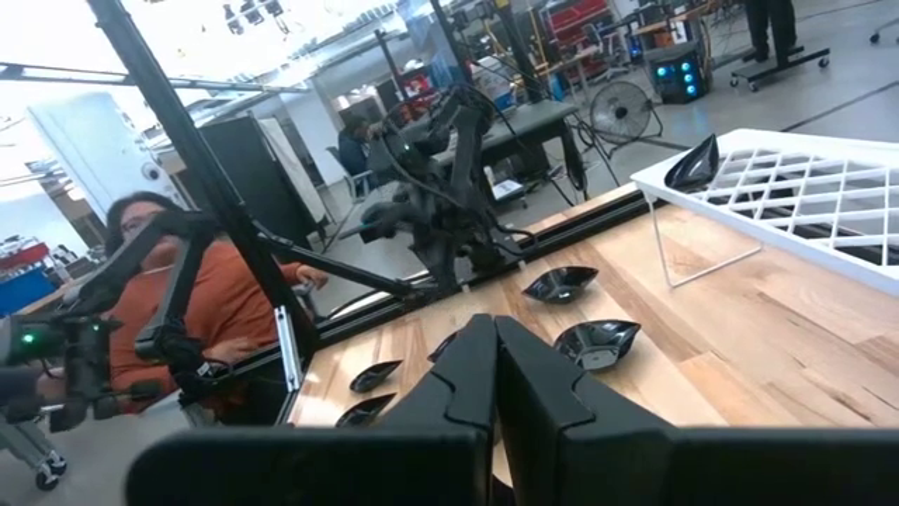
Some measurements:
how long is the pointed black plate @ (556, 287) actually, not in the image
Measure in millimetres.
Maybe 110 mm.
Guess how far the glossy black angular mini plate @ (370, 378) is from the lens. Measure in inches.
It's roughly 27.0 in from the lens.
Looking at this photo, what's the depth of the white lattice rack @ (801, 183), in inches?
About 14.9 in.
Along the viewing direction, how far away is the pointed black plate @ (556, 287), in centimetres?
Its depth is about 67.8 cm.
